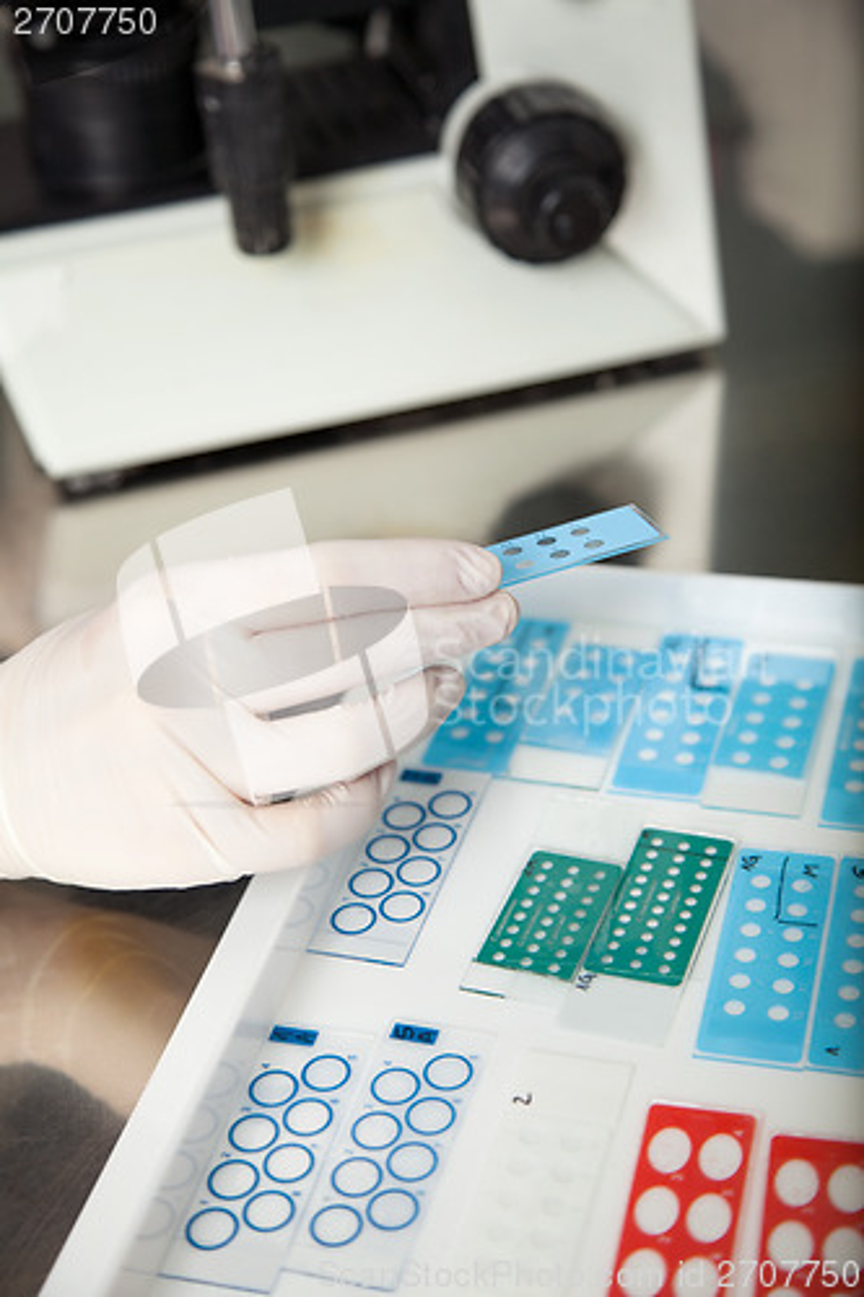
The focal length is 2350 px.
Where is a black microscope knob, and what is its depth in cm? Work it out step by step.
Position in the image: (540, 172)
Endpoints: (515, 86), (566, 255)
Size in pixels = sqrt((566 - 515)^2 + (255 - 86)^2) = 177 px
Actual size: about 5.5 cm
Distance = focal length * actual size / size in pixels = 2350 * 5.5 / 177 = 73.0 cm
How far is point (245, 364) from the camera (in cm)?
76.7
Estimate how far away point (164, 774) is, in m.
0.58
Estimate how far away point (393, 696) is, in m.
0.58
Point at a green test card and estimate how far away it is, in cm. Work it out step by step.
Position in the image: (660, 906)
Endpoints: (621, 976), (699, 836)
Size in pixels = sqrt((699 - 621)^2 + (976 - 836)^2) = 160 px
Actual size: about 3.9 cm
Distance = focal length * actual size / size in pixels = 2350 * 3.9 / 160 = 57.3 cm
